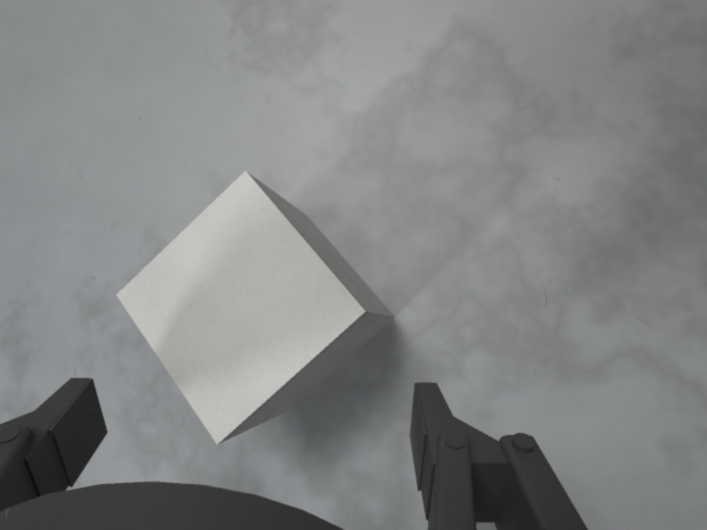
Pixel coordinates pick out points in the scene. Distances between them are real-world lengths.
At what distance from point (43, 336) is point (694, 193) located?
10.80 inches

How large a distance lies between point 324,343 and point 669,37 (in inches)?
6.58

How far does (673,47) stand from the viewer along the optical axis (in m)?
0.165

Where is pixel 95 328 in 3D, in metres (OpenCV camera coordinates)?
(-0.117, 0.029, 0.206)

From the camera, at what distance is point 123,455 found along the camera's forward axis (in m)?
0.194

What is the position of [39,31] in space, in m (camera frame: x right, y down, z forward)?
(-0.165, -0.123, 0.239)

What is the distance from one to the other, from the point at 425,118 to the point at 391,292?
7.2cm

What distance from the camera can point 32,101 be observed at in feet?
0.765

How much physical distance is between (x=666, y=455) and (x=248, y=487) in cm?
14.9

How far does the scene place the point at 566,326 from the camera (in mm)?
161

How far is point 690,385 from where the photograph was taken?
15.0 centimetres

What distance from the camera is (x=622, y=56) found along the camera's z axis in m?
0.169

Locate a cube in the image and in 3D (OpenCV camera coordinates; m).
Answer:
(251,308), at (-0.029, 0.012, 0.129)

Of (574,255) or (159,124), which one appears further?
(159,124)

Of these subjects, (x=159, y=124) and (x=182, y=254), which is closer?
(x=182, y=254)

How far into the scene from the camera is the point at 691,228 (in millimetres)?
156

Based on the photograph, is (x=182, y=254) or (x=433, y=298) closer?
(x=182, y=254)

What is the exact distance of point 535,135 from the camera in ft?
0.565
